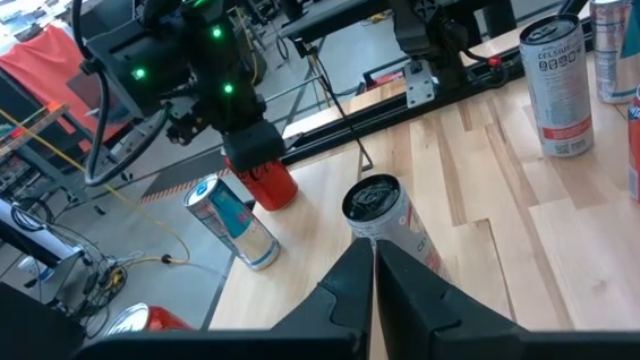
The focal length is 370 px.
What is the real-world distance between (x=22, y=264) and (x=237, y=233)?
3.715 metres

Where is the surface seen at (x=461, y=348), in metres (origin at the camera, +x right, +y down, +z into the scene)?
(0.019, 0.022, 0.047)

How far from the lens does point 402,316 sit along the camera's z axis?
72 mm

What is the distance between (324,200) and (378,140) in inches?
7.40

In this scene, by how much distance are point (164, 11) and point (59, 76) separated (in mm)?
5349

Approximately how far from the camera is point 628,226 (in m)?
0.330

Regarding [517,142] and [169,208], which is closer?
[517,142]

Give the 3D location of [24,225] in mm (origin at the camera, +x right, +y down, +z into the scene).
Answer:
(-2282, 357, 2923)

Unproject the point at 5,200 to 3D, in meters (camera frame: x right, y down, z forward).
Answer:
(-2.414, 0.164, 2.918)

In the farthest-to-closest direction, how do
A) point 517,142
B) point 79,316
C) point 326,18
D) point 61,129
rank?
1. point 61,129
2. point 79,316
3. point 326,18
4. point 517,142

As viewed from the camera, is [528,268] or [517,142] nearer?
[528,268]

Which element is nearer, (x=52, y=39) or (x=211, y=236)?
(x=211, y=236)

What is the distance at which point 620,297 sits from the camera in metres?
0.292

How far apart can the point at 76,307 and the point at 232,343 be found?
3.351m

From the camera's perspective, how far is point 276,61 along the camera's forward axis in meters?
4.733

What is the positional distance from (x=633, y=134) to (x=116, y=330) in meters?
0.490

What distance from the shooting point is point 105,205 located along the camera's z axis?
4152 millimetres

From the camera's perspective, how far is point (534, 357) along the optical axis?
33mm

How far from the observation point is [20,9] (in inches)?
183.12

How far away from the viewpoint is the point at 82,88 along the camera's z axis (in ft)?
15.541

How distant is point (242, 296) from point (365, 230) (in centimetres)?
24.7

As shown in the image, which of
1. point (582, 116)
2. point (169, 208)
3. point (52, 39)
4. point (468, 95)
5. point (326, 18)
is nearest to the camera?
point (582, 116)

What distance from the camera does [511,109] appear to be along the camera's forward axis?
543 mm
